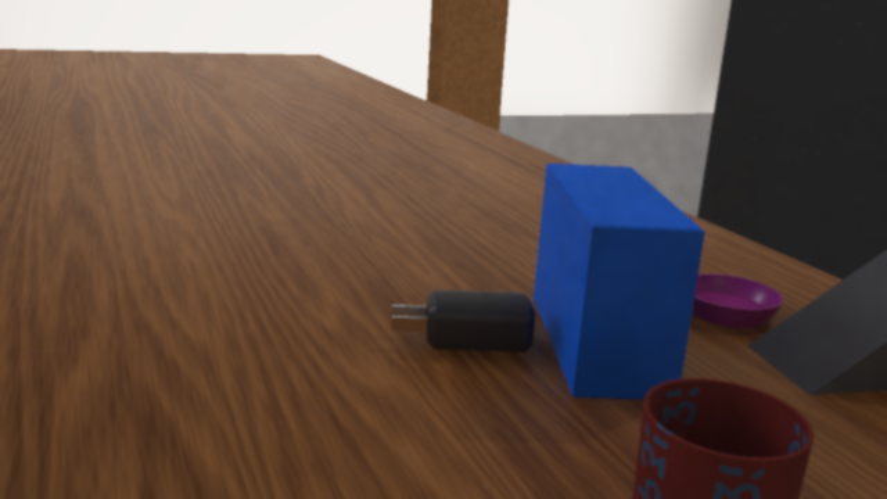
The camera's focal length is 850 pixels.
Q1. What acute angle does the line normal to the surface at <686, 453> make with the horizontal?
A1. About 0°

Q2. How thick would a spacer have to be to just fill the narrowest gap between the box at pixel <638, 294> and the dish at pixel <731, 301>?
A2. About 0.031 metres

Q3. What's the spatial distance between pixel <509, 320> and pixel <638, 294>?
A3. About 0.063 metres

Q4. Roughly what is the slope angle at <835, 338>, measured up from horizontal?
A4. About 36°

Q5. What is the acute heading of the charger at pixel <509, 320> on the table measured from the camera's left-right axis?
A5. About 3°

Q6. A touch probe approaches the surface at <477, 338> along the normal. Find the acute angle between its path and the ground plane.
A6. About 3°

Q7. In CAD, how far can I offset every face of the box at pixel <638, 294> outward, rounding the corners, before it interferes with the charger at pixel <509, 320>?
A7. About 0.010 metres

